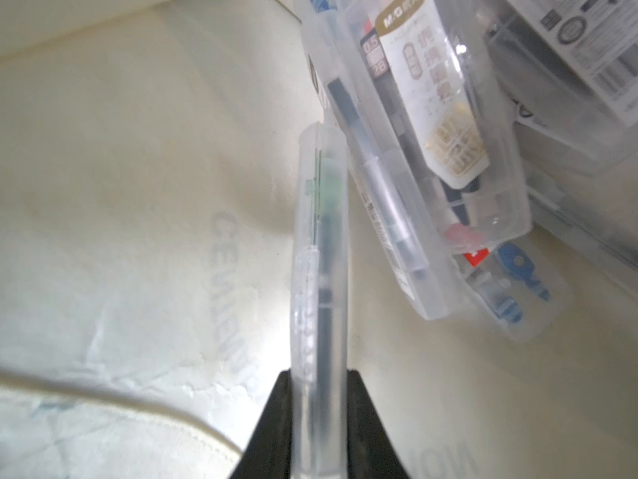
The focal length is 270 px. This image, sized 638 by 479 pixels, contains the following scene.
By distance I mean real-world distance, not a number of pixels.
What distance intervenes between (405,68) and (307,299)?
0.273 feet

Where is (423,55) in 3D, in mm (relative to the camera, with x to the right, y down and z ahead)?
(35, -58, 91)

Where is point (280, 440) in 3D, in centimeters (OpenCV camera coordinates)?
(-1.0, 4.5, 6.5)

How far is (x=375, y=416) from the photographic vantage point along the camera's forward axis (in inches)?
2.92

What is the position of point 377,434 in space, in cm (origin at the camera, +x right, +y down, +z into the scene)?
(1.4, 4.5, 6.8)

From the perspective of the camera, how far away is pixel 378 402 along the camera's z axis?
0.170 metres

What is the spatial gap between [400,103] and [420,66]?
0.012 m

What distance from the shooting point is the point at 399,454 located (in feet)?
0.565

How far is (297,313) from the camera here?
0.327 feet

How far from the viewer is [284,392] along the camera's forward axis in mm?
81

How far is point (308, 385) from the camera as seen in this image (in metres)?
0.086

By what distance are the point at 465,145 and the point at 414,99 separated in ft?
0.075

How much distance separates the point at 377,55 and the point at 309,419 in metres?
0.116

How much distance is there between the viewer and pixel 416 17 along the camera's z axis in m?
0.092

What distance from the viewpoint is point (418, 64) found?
9.2 centimetres

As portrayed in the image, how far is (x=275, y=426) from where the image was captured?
6.8cm
